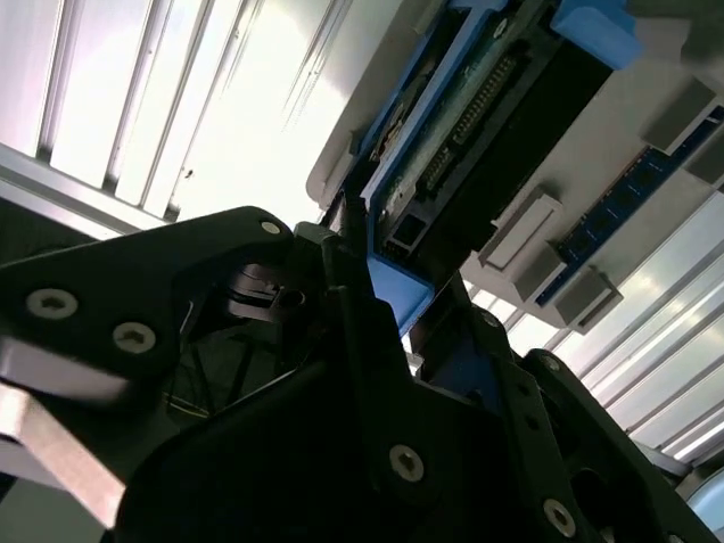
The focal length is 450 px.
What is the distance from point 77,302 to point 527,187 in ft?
0.809

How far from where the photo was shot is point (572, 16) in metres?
0.085

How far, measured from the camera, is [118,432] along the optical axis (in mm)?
62

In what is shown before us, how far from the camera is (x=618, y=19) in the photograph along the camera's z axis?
0.085 m

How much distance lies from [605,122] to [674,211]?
78 millimetres

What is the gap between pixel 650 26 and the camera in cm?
13.0

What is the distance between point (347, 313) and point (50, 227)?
11.39 inches

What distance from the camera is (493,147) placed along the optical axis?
10.2cm

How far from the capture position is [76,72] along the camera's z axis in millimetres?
243

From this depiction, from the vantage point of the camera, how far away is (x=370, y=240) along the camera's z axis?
0.126 meters

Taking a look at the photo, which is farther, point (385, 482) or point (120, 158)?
point (120, 158)

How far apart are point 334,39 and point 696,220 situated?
0.245 meters

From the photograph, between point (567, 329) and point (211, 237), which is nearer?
point (211, 237)

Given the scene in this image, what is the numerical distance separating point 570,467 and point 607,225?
7.69 inches

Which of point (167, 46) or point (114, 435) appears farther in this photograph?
point (167, 46)

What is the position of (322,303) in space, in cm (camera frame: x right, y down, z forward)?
(-0.8, 0.7, 9.4)

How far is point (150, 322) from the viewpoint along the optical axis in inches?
2.69

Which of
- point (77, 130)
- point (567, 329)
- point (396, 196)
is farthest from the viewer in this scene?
point (567, 329)

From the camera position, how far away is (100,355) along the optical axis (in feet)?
0.197

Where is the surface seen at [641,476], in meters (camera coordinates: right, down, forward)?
(0.054, 0.040, 0.088)

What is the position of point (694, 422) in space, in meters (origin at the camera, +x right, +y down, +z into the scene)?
(0.276, 0.126, 0.372)

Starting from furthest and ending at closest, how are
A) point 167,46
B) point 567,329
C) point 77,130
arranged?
point 567,329 → point 77,130 → point 167,46

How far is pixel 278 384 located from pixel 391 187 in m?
0.075
